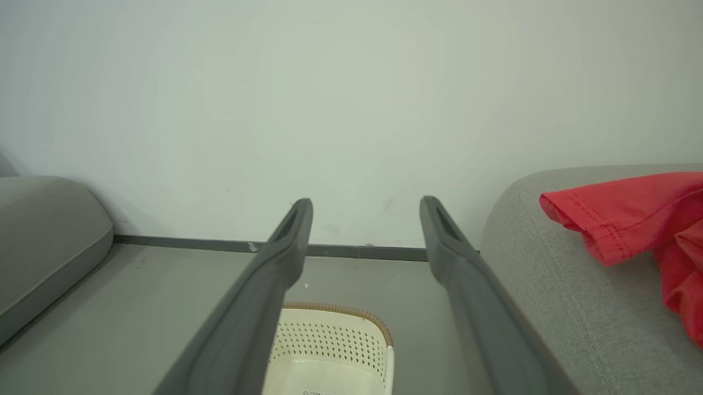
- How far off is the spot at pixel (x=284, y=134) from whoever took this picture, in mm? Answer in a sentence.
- Along the camera's viewing axis, the spot at pixel (x=284, y=134) is 609 millimetres out.
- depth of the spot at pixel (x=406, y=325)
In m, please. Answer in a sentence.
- The camera sees the spot at pixel (x=406, y=325) at a depth of 0.583 metres.
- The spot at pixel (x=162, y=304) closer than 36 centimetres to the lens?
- No
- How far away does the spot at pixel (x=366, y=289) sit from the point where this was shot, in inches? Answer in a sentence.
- In camera coordinates, the spot at pixel (x=366, y=289) has a depth of 26.7 inches.
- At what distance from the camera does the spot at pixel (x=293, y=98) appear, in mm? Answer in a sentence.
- Relative to the camera, the spot at pixel (x=293, y=98) sits at a depth of 557 millimetres.
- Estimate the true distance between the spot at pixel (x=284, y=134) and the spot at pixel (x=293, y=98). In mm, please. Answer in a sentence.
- The distance of the spot at pixel (x=284, y=134) from the spot at pixel (x=293, y=98) is about 88 millimetres.
